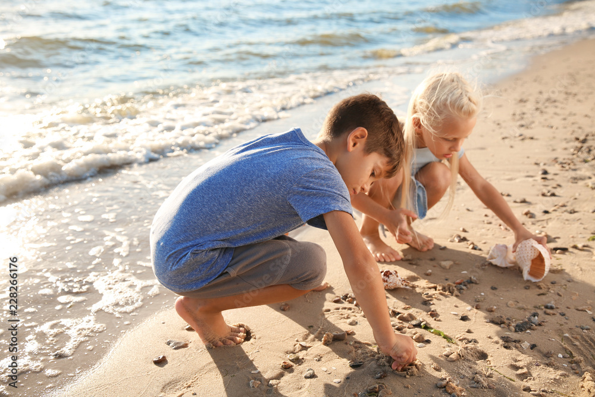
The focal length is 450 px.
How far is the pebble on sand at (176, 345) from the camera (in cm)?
221.9
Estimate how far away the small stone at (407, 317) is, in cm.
230.7
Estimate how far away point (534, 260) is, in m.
2.59
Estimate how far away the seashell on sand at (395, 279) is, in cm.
256.6
